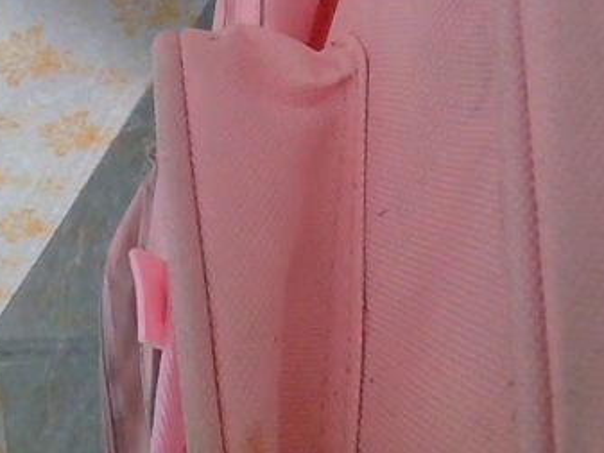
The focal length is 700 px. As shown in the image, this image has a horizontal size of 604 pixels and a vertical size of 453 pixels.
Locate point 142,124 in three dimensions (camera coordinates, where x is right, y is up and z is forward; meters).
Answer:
(-0.126, 0.080, 0.545)

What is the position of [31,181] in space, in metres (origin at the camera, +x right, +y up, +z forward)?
(-0.241, 0.040, 0.606)

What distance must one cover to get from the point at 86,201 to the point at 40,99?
0.122 metres

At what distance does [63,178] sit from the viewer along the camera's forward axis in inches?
24.18

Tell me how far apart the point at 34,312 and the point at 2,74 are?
0.302m

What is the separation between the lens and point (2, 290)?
0.754 metres

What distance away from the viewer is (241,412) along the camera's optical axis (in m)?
0.087

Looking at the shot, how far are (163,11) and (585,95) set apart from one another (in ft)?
1.444

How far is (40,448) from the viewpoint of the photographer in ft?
2.203

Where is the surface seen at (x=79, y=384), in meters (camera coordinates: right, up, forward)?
(-0.199, -0.141, 0.606)

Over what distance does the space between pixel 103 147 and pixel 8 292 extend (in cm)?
27.1

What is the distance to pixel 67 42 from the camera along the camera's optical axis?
0.485 meters

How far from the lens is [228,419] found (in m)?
0.086

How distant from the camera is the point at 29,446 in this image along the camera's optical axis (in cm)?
69.9

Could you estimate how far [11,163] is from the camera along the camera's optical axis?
0.577m

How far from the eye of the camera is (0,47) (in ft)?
1.543
